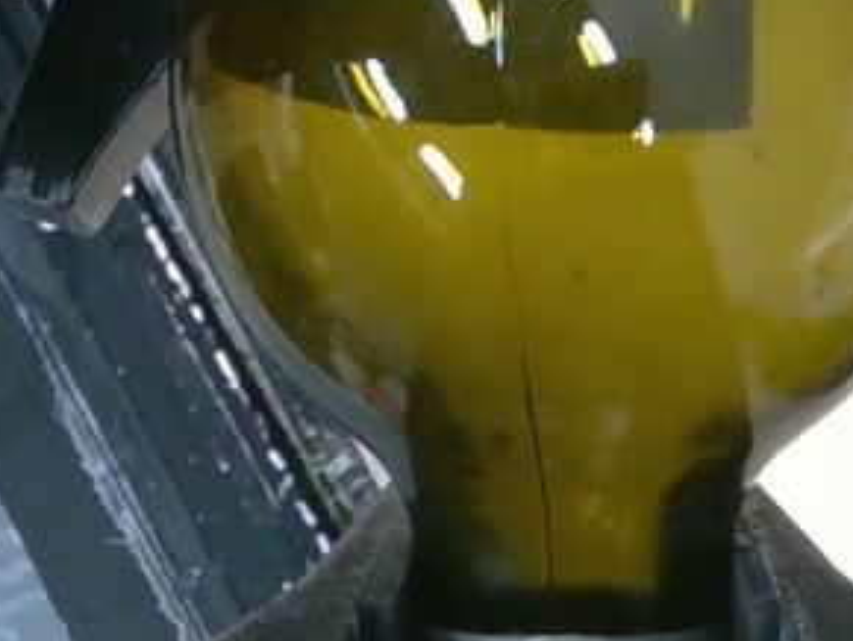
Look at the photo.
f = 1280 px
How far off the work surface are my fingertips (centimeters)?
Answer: Approximately 23 centimeters
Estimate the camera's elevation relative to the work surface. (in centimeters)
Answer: Approximately 37 centimeters
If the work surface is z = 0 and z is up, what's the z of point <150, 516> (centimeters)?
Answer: Approximately 0 centimeters
